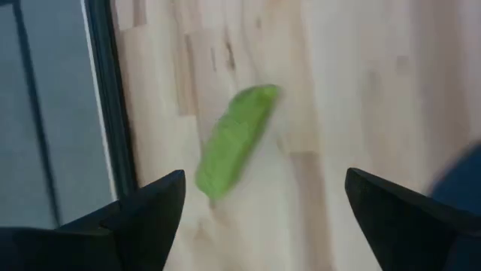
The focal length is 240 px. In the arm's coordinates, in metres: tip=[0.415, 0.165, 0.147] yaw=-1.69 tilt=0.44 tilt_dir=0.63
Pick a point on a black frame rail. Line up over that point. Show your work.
Black frame rail: at (105, 113)
Going straight down, the gripper lands at: (297, 152)
Offset right in the picture ~ -0.230 m
Offset up in the picture ~ 0.044 m
Picture right, in the arm's axes = (cos(yaw), sin(yaw)) = (cos(-1.69), sin(-1.69)) = (-0.119, -0.993)
Picture up, in the arm's axes = (-sin(yaw), cos(yaw)) = (0.993, -0.119)
Move = offset right * picture right + offset up * picture up = -0.230 * (-0.119, -0.993) + 0.044 * (0.993, -0.119) = (0.071, 0.223) m
Target = tip + move = (0.415, 0.165) + (0.071, 0.223) = (0.486, 0.388) m
Distance to move = sqrt(0.071**2 + 0.223**2) = 0.234 m
Lined up to begin with (within 0.02 m)? 0.234 >= 0.02, so no
